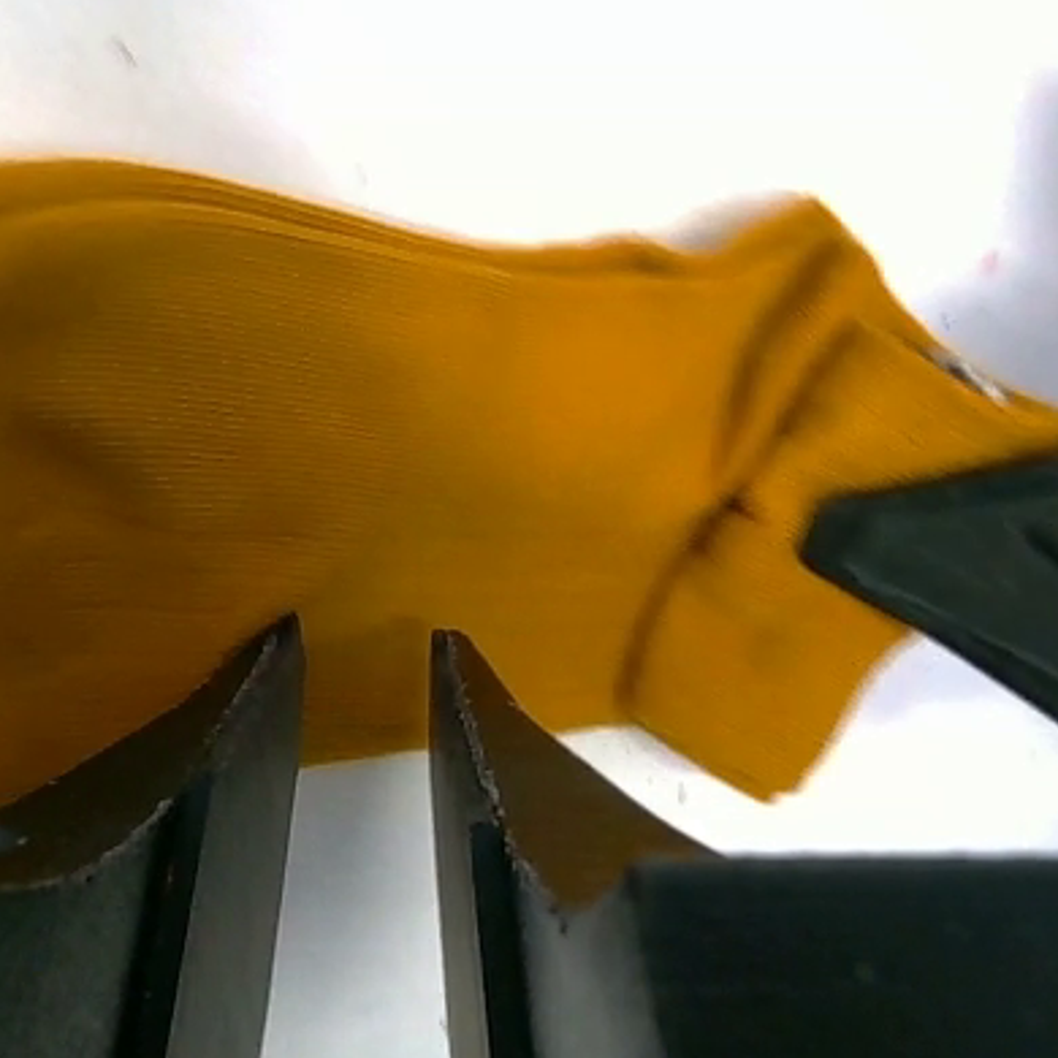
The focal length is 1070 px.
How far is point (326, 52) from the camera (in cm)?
13.8
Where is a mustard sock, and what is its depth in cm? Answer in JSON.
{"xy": [221, 435], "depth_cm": 13.6}
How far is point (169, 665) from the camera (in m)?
0.144
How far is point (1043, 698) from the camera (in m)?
0.171
